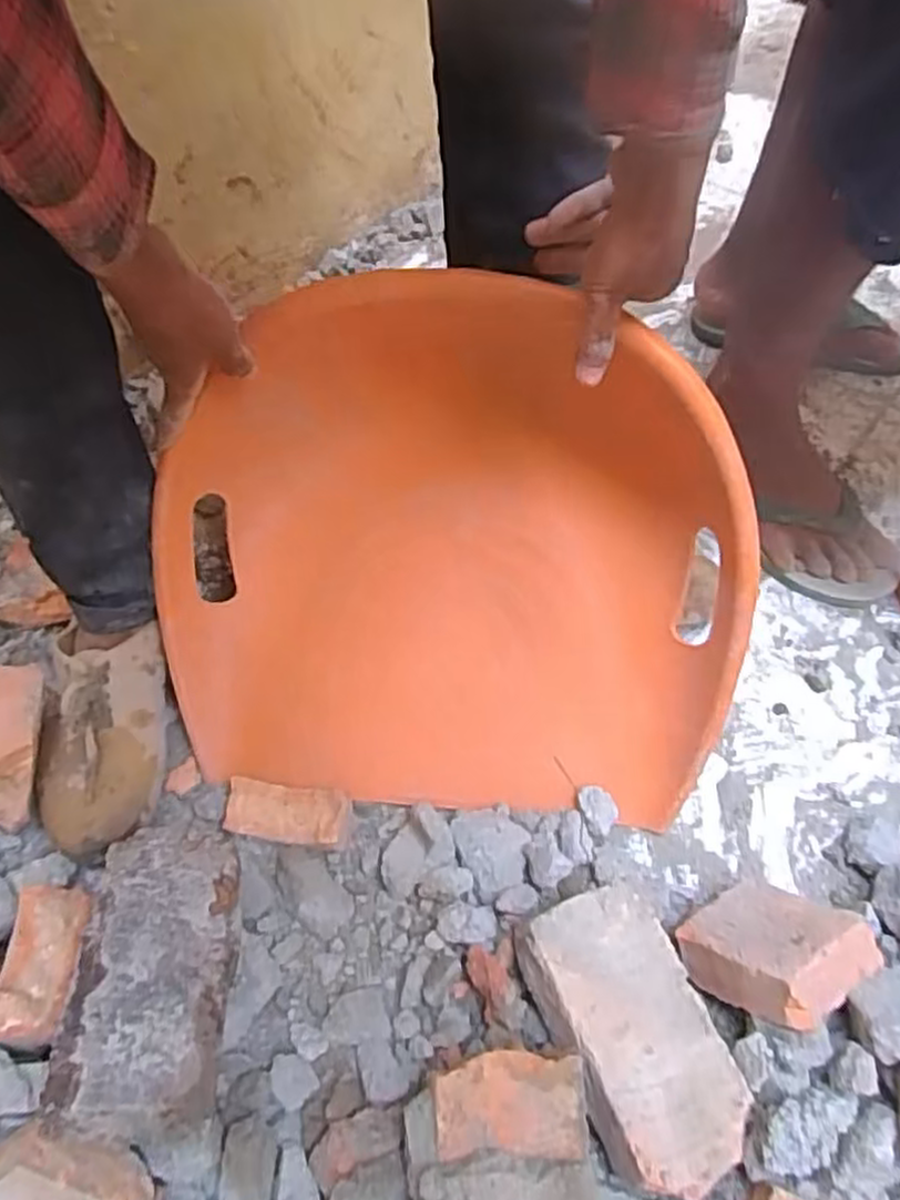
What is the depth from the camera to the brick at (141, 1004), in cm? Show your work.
Edge pixels: (199, 822), (141, 1147)
Actual size parallel to the image plane ≈ 19.7 cm
Size in pixels = √((199 − 141)² + (1147 − 822)²) = 330 px
Focal length ≈ 820 px
Distance from the camera = focal length × actual size / size in pixels = 820 × 19.7 / 330 = 49.0 cm
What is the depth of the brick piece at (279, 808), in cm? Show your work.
Edge pixels: (226, 806), (348, 823)
Actual size parallel to the image plane ≈ 9.2 cm
Size in pixels = √((348 − 226)² + (823 − 806)²) = 123 px
Distance from the camera = focal length × actual size / size in pixels = 820 × 9.2 / 123 = 61.3 cm
